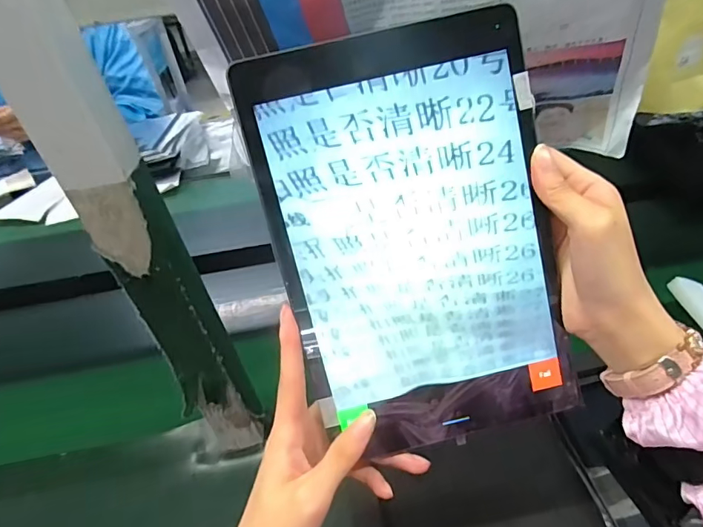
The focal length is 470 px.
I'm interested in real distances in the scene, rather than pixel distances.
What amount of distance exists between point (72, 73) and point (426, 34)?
20.6 cm

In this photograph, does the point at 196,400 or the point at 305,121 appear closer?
the point at 305,121

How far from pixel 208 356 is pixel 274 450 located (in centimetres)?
15.6

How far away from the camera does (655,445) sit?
0.810ft

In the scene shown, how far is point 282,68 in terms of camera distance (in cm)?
27.2

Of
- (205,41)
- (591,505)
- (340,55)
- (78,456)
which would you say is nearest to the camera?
(340,55)

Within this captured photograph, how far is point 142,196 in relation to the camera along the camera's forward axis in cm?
34.1

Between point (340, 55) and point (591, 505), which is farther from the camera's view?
point (591, 505)

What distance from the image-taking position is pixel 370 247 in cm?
28.8

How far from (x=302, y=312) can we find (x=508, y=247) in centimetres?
13.4

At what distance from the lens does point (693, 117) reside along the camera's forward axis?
89.1 centimetres

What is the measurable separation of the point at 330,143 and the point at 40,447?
860 mm

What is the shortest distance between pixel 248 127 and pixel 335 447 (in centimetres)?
19.5

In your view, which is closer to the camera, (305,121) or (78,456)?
(305,121)

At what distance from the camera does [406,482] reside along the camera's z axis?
433mm

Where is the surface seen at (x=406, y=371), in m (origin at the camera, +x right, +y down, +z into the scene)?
(0.036, 0.070, 0.303)

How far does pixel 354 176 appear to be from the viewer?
0.28m

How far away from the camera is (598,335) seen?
0.27m

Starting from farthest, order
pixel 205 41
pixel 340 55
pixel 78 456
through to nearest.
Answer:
pixel 78 456 → pixel 205 41 → pixel 340 55

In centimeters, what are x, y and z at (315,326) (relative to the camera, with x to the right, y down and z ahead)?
(-2.1, 3.9, 29.8)

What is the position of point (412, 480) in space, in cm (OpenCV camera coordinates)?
(5.8, 20.1, 43.4)

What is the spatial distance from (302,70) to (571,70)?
190 millimetres

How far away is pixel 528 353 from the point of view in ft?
0.98
